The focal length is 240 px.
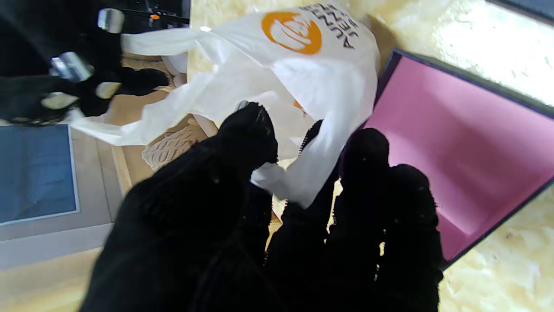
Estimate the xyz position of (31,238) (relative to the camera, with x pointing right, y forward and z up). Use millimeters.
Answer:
(-323, 308, -105)

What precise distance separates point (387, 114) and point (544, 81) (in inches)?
4.35

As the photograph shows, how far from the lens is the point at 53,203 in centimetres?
35.4

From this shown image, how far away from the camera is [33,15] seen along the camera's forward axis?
4.57 inches

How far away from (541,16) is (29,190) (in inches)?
24.24

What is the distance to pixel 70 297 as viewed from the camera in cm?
27.7

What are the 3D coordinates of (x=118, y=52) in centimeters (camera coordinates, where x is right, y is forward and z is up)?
(-10.3, 15.5, 7.1)

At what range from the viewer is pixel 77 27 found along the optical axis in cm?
13.4

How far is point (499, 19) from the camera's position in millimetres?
189

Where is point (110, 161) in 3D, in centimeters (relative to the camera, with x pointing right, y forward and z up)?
(-31.7, 45.4, -0.3)

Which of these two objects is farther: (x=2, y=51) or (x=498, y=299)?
(x=498, y=299)

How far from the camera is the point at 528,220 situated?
0.193 meters

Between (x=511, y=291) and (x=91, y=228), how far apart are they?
50.8cm

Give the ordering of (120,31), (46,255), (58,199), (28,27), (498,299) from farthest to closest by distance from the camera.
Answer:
(58,199) > (46,255) > (498,299) > (120,31) > (28,27)

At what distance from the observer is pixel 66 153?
16.88 inches

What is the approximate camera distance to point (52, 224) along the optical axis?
0.333 metres

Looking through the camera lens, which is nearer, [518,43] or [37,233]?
[518,43]

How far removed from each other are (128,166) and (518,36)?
0.566 metres

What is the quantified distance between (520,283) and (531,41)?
0.661 feet

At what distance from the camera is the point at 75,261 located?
0.306 meters

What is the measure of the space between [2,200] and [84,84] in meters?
0.356

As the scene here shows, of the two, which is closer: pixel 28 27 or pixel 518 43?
pixel 28 27

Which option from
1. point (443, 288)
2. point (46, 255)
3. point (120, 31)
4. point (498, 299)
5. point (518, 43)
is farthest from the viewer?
point (46, 255)
